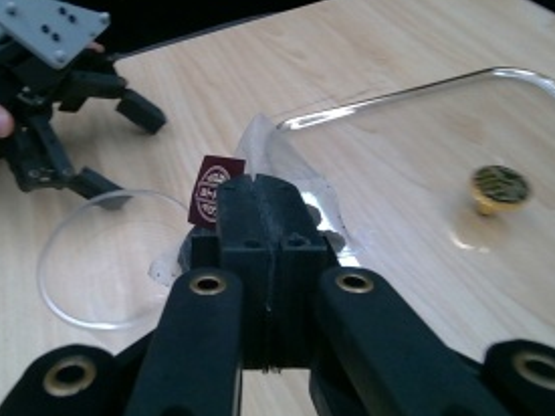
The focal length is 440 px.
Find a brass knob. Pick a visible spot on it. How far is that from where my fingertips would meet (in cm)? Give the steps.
Where the fingertips would meet: pixel (249, 205), depth ≈ 11.2 cm
Brass knob: pixel (499, 186), depth ≈ 26.5 cm
Ahead = object depth - fingertip depth = 26.5 - 11.2 = 15.3 cm
Right of the fingertips ≈ 16.4 cm
Down from the fingertips ≈ -0.2 cm
Distance = √(ahead² + right² + down²) = √(15.3² + 16.4² + (-0.2)²) = 22.4 cm
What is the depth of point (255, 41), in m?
0.449
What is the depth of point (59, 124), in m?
0.396
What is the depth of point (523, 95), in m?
0.356
